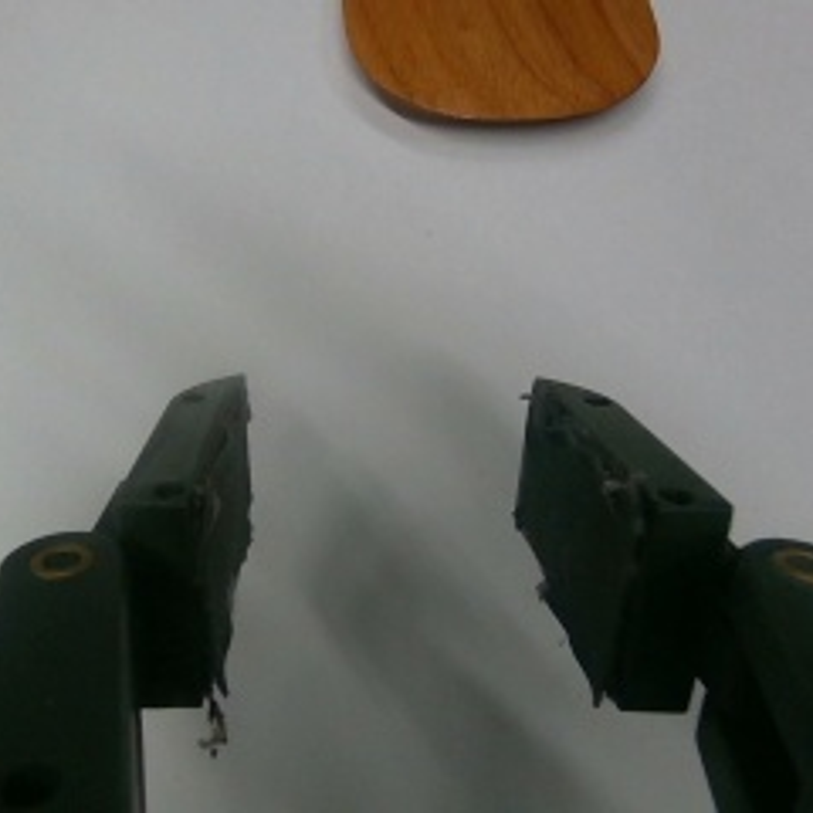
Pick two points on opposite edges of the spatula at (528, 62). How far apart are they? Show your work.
Actual size: about 7.2 cm
Edge pixels: (357, 62), (655, 62)
Size in the image = 655 - 357 = 298 px
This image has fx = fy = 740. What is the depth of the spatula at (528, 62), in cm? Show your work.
Distance from the camera = focal length * actual size / size in the image = 740 * 7.2 / 298 = 17.9 cm
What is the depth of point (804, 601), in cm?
6.3
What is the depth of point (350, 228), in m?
0.16
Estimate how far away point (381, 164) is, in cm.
17.0
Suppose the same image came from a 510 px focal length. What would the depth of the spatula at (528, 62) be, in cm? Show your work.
Distance from the camera = focal length * actual size / size in the image = 510 * 7.2 / 298 = 12.3 cm
